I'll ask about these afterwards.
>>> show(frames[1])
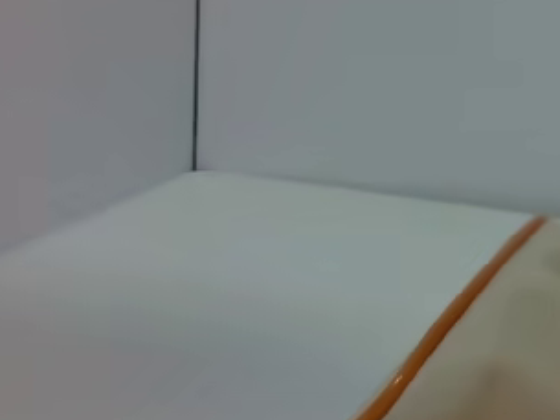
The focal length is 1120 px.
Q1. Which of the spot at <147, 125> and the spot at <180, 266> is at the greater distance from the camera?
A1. The spot at <147, 125> is deeper.

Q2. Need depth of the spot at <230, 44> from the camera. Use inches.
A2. That's 34.7 inches.

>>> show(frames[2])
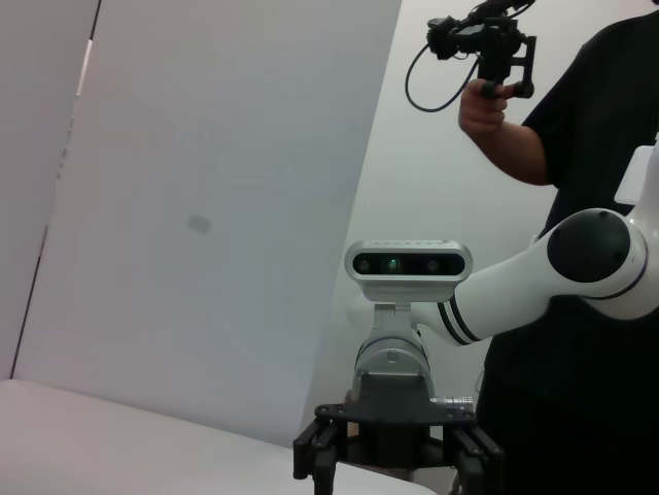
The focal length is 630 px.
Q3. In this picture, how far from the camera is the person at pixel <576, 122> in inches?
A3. The depth is 35.9 inches.

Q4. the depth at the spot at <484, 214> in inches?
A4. About 99.9 inches from the camera.

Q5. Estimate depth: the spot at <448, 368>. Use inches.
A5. I'd estimate 87.3 inches.

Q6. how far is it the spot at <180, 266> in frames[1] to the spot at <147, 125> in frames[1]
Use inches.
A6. Somewhere around 7.7 inches.

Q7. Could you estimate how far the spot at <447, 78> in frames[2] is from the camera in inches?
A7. Maybe 92.0 inches.

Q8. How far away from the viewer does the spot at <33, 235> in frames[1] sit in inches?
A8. The depth is 27.8 inches.

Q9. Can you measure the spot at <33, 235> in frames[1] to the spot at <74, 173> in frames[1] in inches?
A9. 2.3 inches or so.

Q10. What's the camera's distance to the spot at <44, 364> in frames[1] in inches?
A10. I'd say 20.7 inches.

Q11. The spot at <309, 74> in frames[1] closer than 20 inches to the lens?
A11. No

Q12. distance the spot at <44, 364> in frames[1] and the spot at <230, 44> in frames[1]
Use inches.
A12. approx 16.3 inches

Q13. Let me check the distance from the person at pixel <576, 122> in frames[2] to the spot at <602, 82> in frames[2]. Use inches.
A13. My estimate is 2.5 inches.

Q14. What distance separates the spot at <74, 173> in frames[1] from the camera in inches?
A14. I'd say 29.2 inches.

